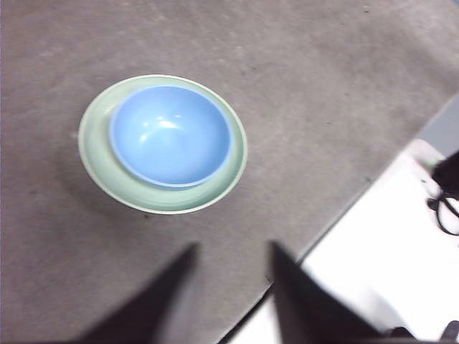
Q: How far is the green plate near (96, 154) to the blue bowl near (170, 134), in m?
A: roughly 0.093 meters
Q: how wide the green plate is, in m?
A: roughly 0.202 meters
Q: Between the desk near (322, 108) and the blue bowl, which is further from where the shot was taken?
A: the desk
